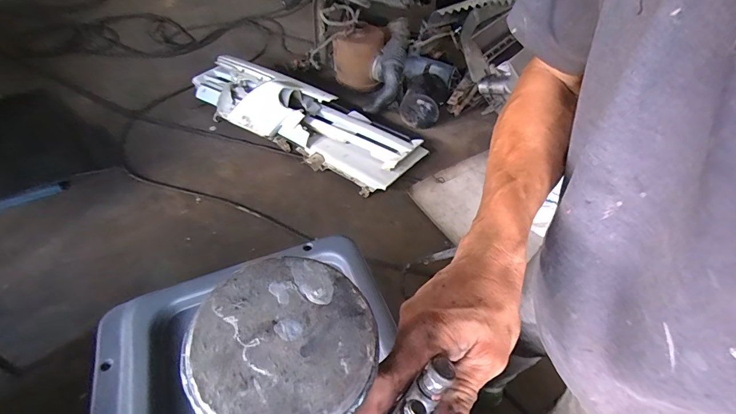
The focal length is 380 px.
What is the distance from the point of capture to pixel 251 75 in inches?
72.69

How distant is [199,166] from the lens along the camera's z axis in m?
1.689

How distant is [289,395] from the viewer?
143mm

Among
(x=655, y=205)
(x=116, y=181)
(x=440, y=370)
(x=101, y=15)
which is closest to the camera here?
(x=440, y=370)

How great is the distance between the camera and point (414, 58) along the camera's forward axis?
1898mm

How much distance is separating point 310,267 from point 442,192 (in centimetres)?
150.4

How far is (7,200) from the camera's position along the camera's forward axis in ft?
4.629

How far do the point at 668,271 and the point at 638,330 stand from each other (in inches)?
2.90

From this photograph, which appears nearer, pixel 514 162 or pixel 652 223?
pixel 652 223

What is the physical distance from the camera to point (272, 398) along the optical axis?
0.465ft

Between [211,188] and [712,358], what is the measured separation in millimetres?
1646

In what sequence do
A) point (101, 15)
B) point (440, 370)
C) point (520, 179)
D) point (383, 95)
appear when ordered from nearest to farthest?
point (440, 370) → point (520, 179) → point (383, 95) → point (101, 15)

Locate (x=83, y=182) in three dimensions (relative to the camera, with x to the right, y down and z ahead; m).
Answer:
(-1.123, -0.098, 1.503)

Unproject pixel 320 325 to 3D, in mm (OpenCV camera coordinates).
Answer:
(-20, 50, 160)

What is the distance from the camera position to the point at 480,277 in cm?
25.5

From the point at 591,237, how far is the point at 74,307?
1454mm

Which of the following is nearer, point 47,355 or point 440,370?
point 440,370

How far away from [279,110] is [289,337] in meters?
1.640

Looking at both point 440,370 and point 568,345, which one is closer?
point 440,370

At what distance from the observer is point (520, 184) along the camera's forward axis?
0.986 feet

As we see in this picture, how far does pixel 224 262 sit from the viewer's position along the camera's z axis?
4.780ft

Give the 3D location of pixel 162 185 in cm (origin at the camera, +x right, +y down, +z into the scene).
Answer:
(-85.5, -8.9, 158.8)

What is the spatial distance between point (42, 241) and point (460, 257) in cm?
156.2
